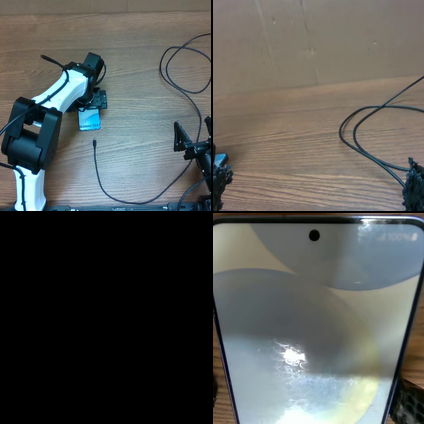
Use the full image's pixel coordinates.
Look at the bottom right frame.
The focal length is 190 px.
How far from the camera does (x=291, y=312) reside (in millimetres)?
71

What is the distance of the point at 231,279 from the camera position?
0.214 feet

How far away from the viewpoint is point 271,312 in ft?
0.232

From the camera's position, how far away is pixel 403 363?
9.2 cm

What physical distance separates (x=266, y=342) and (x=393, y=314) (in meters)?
0.051

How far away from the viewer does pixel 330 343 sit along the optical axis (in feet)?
0.254

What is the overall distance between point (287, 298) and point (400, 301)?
0.041 m

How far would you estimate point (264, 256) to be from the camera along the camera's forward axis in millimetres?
62

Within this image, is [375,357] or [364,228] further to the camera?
[375,357]

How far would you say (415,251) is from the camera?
2.53 inches

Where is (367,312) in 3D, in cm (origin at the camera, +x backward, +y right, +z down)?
(-7.3, 1.8, -0.2)

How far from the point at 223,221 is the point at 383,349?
0.248 feet

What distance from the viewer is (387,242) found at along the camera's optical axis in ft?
0.204

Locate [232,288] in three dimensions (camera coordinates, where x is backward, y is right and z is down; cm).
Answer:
(-6.6, -3.1, -1.1)

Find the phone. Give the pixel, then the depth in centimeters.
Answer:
(315, 312), 7.2 centimeters
